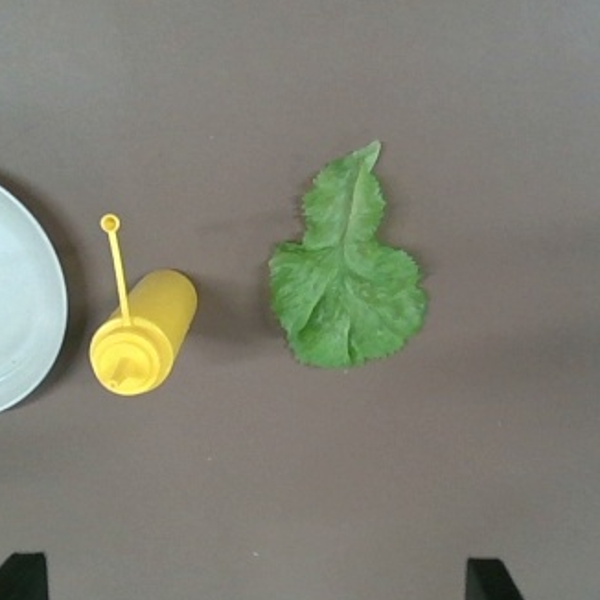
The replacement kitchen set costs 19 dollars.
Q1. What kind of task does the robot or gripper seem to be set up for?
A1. Picking up tabletop objects

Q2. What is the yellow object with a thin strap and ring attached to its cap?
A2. A squeeze bottle

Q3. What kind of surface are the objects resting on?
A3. A plain grayish-brown tabletop

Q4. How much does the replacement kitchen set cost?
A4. The replacement kitchen set costs 19 dollars.

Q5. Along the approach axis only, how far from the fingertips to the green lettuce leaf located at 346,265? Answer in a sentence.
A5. Along the tool axis, the green lettuce leaf located at 346,265 sits beyond the tool tip by 36.7 cm.

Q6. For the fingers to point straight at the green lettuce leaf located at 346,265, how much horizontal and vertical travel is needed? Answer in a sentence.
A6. The horizontal and vertical correction to target the green lettuce leaf located at 346,265 is 4.1 cm to the right and 5.4 cm up.

